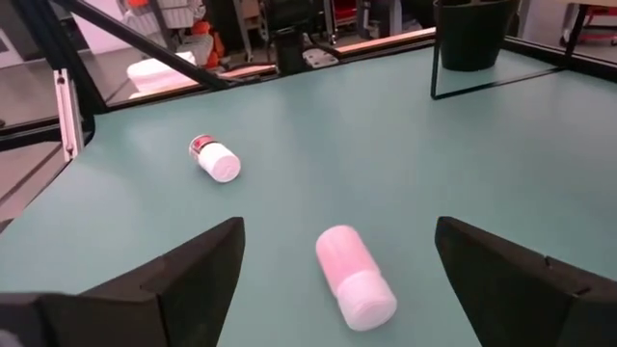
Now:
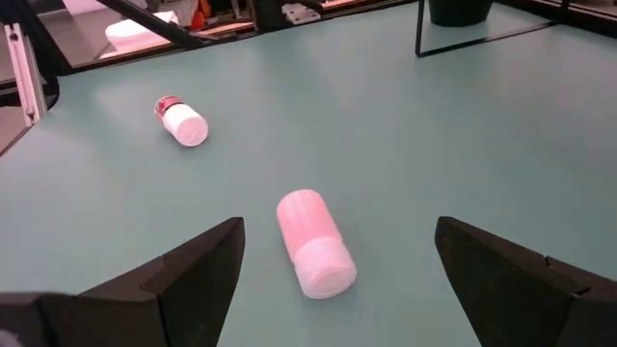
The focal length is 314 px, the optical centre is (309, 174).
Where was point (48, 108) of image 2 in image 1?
[85, 144]
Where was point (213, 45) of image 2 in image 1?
[238, 87]
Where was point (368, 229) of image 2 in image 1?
[401, 264]
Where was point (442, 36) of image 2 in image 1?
[454, 79]
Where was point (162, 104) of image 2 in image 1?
[197, 143]
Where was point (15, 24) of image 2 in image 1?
[63, 69]
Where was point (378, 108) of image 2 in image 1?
[399, 148]
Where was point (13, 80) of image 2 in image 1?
[53, 118]
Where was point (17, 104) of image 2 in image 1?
[58, 140]
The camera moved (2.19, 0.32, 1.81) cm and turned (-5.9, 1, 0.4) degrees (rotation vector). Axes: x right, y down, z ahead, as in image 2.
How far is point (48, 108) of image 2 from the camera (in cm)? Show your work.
Same point in image 1: (85, 144)
Lens distortion: small
Without the rotation = (85, 144) rotated by (5.9, -1, -0.4) degrees = (73, 112)
Disparity in x = 73 − 48 = 25 px
Pixels from centre = 73 − 309 = -236 px
Depth = (focal length × move right − pixels from centre × move ahead) / disparity = (314 × 2.19 − (-236) × 1.81) / 25 = (687.66 − (-427.16)) / 25 = 1114.82 / 25 = 44.6 cm
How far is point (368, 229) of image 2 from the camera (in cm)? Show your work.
Same point in image 1: (401, 264)
Lens distortion: small
Without the rotation = (401, 264) rotated by (5.9, -1, -0.4) degrees = (393, 229)
Disparity in x = 393 − 368 = 25 px
Pixels from centre = 393 − 309 = 84 px
Depth = (focal length × move right − pixels from centre × move ahead) / disparity = (314 × 2.19 − 84 × 1.81) / 25 = (687.66 − 152.04) / 25 = 535.62 / 25 = 21.4 cm
